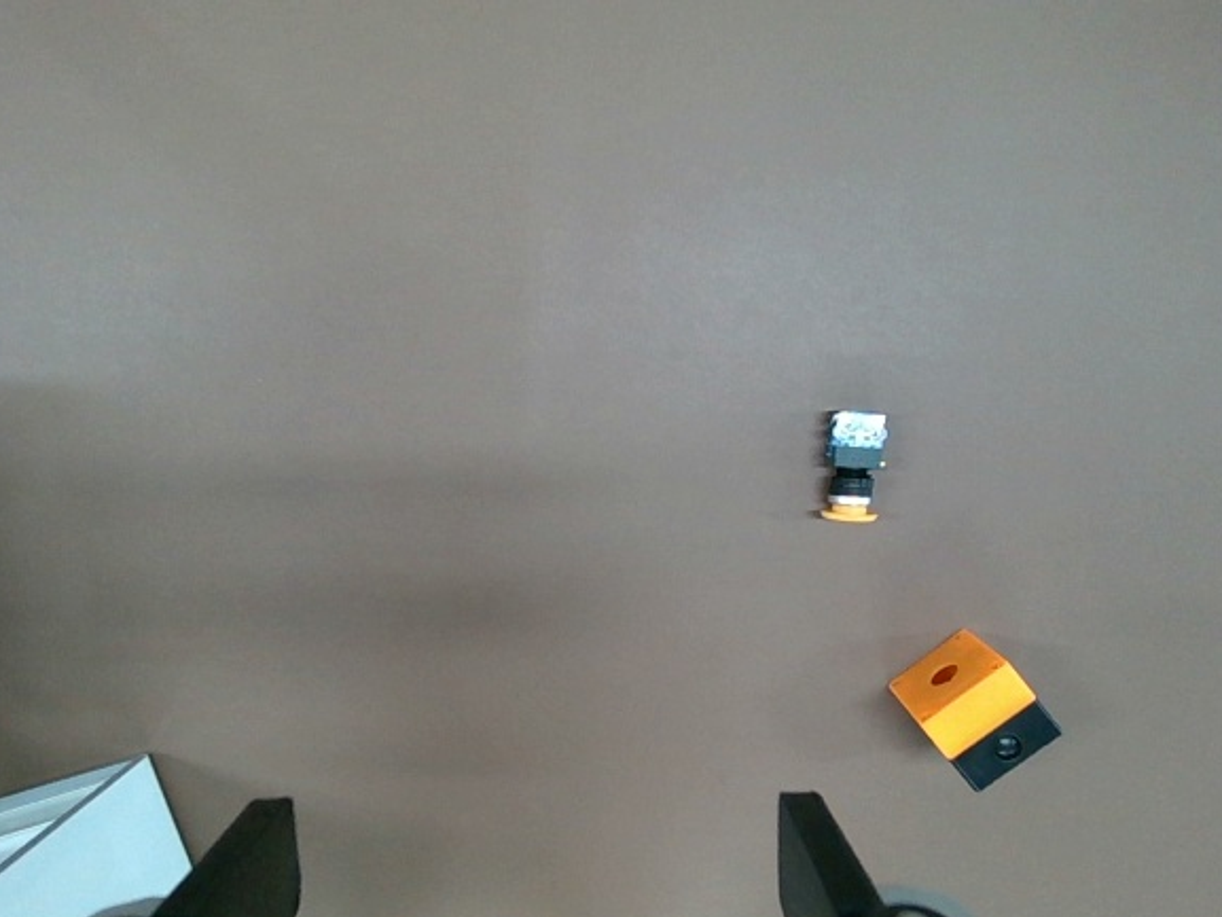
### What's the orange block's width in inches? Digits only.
2.8

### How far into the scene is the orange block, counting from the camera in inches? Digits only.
21.7

